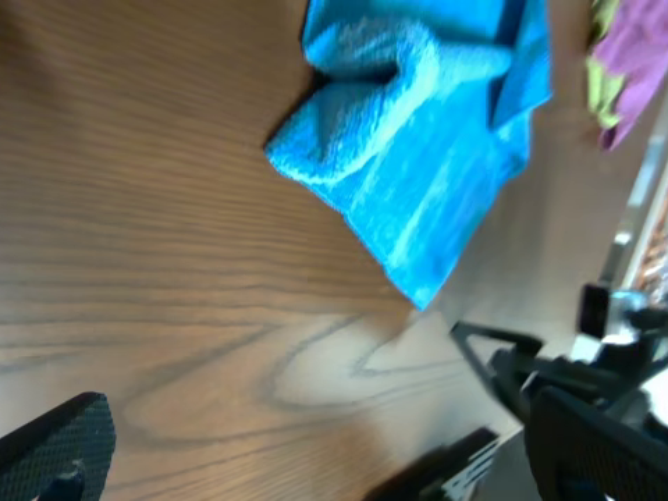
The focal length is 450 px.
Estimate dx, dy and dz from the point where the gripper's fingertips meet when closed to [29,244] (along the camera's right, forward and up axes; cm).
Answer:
(-10.6, 6.4, 3.6)

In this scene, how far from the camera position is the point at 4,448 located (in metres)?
0.07

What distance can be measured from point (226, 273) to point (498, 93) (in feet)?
0.82

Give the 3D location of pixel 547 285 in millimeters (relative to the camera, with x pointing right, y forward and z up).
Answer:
(296, 642, -49)

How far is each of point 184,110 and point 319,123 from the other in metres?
0.06

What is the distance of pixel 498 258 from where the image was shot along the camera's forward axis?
0.48m

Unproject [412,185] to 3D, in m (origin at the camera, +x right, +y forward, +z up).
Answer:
(0.053, 0.314, 0.044)

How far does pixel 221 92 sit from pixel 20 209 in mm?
93

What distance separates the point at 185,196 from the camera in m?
0.20

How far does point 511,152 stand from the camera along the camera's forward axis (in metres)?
0.39

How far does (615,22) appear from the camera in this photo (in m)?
0.46

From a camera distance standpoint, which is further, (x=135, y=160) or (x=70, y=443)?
(x=135, y=160)

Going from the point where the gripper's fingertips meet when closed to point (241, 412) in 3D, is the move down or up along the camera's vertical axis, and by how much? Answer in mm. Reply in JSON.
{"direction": "down", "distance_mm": 63}

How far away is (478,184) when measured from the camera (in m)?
0.38

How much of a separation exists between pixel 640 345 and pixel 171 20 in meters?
0.35

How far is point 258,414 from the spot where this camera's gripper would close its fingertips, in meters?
0.20

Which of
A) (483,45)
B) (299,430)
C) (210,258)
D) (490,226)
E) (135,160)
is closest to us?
(135,160)

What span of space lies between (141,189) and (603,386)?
0.923ft

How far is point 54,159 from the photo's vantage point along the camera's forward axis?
0.515 ft

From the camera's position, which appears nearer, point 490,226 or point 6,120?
point 6,120

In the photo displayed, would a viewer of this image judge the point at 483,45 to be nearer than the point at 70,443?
No

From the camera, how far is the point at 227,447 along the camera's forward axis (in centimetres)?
26.8

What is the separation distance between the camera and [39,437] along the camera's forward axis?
70mm

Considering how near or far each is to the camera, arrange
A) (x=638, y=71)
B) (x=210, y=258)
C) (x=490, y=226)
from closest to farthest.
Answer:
(x=210, y=258) → (x=490, y=226) → (x=638, y=71)

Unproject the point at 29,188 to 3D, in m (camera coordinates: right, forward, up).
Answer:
(-0.108, 0.154, 0.022)

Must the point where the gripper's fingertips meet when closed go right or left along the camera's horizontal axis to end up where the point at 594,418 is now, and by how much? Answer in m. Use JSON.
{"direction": "right", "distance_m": 0.050}

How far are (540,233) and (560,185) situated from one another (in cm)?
6.1
